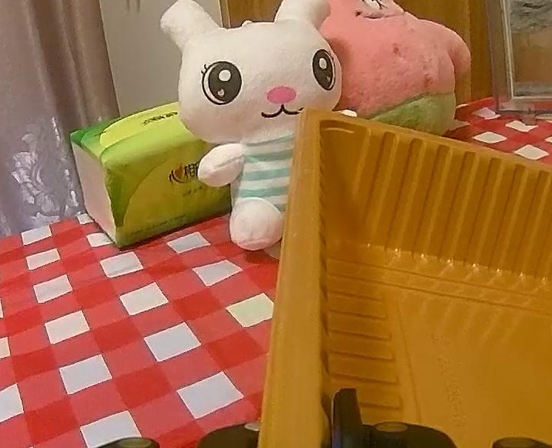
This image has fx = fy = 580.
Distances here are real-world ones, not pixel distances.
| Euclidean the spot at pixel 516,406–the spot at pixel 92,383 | 225 millimetres |
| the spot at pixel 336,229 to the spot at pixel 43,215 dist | 1187 millimetres |
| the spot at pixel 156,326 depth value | 352 millimetres |
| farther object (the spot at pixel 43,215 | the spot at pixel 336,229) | the spot at pixel 43,215 |
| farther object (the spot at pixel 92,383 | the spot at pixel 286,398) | the spot at pixel 92,383 |
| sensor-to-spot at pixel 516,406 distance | 224 millimetres |
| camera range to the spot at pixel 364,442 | 107 millimetres |
